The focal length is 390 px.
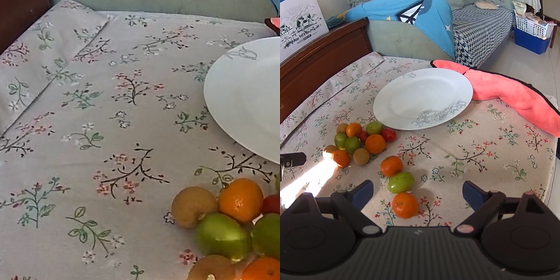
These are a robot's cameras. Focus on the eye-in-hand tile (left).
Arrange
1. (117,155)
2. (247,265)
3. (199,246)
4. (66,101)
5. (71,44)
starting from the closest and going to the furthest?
1. (247,265)
2. (199,246)
3. (117,155)
4. (66,101)
5. (71,44)

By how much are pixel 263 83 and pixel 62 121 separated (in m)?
0.196

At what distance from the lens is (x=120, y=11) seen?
0.520m

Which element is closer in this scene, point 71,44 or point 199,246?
point 199,246

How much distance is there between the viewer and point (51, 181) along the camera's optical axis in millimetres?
301

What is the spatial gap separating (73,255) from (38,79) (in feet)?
0.739

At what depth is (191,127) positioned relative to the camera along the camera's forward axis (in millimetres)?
333

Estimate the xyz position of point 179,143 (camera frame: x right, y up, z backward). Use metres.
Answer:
(0.032, -0.003, -0.318)

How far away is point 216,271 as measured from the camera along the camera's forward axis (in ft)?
0.679

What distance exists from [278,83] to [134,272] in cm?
23.7

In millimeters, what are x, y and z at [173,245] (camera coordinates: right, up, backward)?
(22, -69, -248)

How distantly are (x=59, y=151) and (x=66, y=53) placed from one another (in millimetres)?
171

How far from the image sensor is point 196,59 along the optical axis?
0.425 m

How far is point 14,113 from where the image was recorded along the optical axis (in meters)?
0.373

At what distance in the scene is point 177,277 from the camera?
0.230 meters

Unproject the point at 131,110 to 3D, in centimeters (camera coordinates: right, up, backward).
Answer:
(-0.8, 2.7, -35.7)

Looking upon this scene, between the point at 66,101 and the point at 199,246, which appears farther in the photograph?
the point at 66,101

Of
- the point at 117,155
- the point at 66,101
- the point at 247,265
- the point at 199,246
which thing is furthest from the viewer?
the point at 66,101

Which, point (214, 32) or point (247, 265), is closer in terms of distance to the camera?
point (247, 265)

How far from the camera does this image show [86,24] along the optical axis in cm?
48.8

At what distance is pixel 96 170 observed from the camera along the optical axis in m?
0.303

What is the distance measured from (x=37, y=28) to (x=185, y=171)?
0.861 ft

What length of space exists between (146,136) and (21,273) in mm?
151
